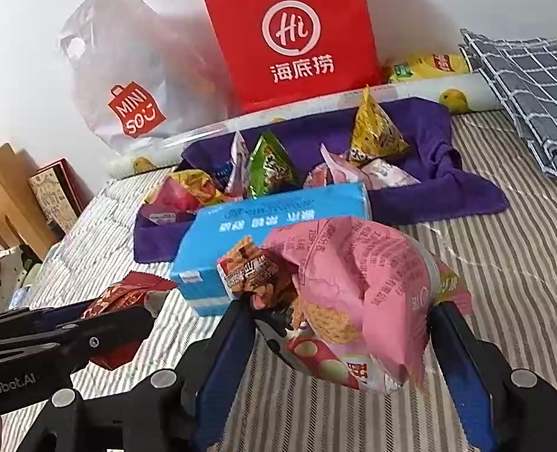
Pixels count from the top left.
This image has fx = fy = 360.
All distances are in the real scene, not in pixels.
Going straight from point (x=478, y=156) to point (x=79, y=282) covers 519 millimeters.
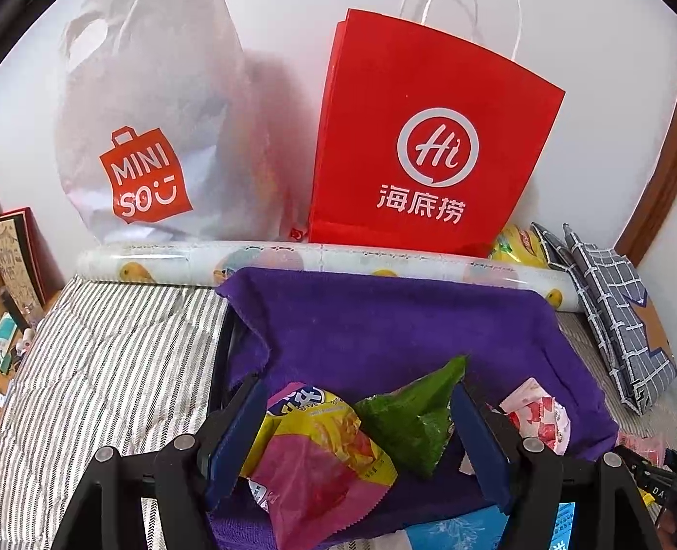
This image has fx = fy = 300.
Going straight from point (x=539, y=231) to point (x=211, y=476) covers 549 millimeters.
